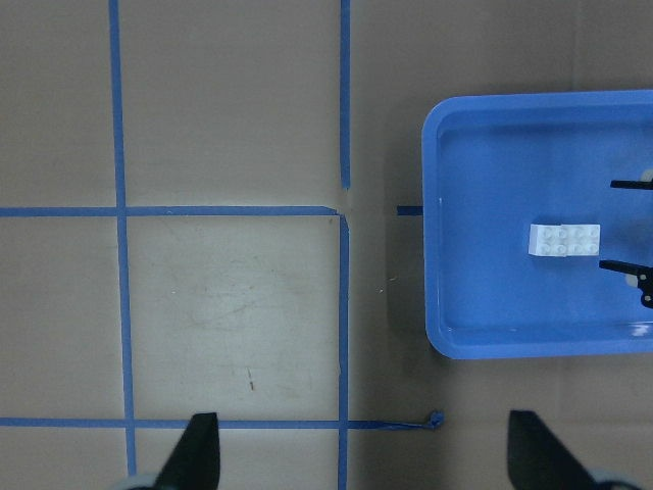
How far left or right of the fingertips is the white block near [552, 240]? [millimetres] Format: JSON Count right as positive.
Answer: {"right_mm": 216}
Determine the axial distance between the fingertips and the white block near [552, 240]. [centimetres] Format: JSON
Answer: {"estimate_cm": 33.6}
